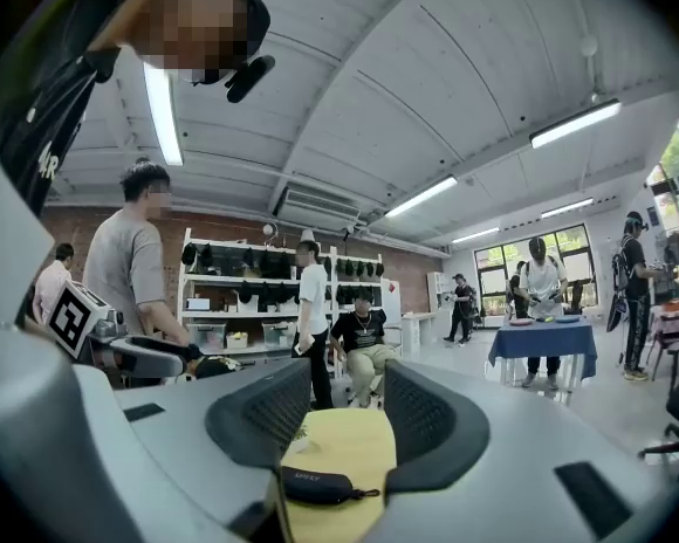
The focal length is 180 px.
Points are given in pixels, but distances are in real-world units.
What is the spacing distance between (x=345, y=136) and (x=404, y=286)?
3.828 m

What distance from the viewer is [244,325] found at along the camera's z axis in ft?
7.745

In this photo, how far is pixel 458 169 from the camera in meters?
2.048

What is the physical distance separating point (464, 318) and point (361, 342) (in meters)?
3.471

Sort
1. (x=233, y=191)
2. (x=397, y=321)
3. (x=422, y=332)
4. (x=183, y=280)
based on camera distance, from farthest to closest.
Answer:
(x=422, y=332), (x=397, y=321), (x=233, y=191), (x=183, y=280)

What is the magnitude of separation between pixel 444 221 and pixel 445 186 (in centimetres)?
215.9

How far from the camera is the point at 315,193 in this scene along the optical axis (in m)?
2.655

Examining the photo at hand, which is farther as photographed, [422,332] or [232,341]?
[422,332]

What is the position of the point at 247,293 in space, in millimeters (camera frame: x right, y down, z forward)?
(-1136, 265, 2048)

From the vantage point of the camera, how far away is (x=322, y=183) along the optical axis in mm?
2555

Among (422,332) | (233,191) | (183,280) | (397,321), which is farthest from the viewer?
(422,332)

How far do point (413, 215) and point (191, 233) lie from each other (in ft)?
14.014

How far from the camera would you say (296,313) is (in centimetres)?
234.8

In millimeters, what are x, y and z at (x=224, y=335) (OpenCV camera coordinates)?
(-1389, 761, 1855)

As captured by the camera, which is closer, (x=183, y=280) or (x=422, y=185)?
(x=183, y=280)

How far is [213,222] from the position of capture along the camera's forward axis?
2530 mm

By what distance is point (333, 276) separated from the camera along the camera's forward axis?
2.725m

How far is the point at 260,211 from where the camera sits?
3077 millimetres

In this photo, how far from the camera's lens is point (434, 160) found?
6.737 ft

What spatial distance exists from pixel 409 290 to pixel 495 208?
2.970 m

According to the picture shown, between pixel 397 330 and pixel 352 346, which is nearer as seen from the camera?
pixel 352 346

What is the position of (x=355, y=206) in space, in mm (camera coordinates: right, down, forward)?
(294, -1234, 3231)

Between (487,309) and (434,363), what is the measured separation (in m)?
3.702
